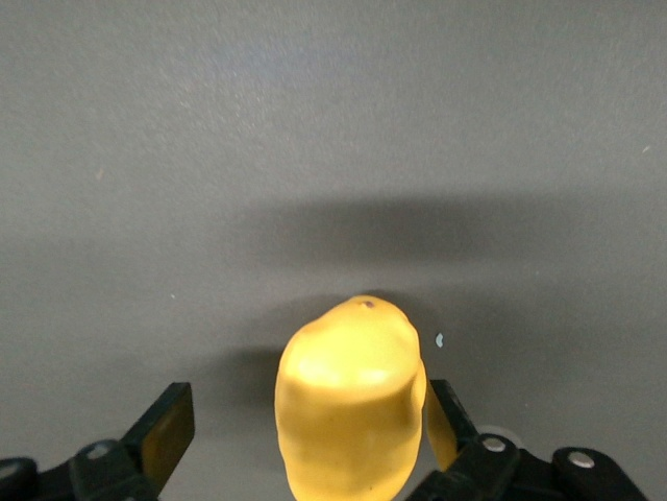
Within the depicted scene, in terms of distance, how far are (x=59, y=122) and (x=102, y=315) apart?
8.4cm

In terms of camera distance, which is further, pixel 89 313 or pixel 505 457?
pixel 89 313

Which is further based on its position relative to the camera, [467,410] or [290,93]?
[467,410]

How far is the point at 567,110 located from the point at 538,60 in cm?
2.3

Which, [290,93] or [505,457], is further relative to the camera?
[290,93]

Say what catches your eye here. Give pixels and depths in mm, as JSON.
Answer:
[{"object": "lumpy yellowish potato", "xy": [352, 402], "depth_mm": 132}]

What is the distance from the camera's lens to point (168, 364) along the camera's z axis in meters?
0.186

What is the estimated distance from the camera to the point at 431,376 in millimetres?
186

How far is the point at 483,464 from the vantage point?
9.8 cm

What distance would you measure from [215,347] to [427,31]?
161 millimetres

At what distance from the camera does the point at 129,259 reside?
0.176 m

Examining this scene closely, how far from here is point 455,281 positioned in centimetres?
17.7

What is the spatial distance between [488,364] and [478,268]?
0.150 feet

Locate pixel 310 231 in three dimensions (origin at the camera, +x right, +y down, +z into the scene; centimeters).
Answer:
(-1.1, -1.0, 17.3)

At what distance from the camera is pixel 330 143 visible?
166 mm

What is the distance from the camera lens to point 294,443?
14.2cm

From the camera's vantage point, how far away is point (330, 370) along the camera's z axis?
0.438 ft

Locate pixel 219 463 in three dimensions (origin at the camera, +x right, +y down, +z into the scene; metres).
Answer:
(-0.058, 0.102, 0.197)
